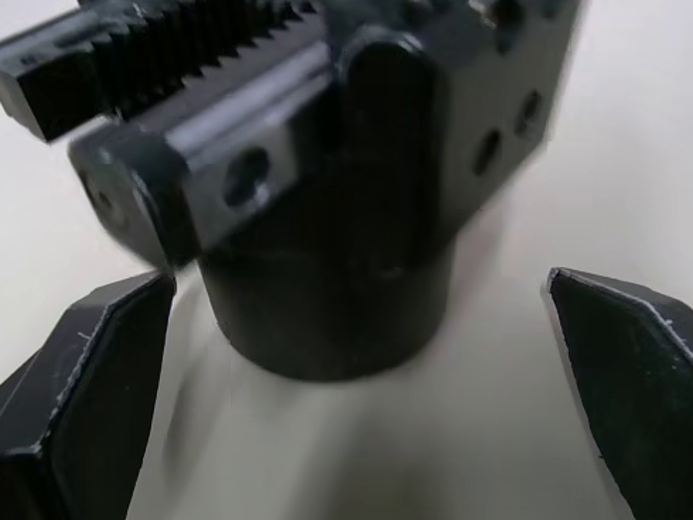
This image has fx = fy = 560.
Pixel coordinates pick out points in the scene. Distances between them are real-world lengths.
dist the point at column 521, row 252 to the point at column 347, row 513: 0.063 metres
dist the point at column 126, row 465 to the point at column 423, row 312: 0.052 metres
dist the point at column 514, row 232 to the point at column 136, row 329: 0.079 metres
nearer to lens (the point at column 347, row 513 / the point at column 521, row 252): The point at column 347, row 513
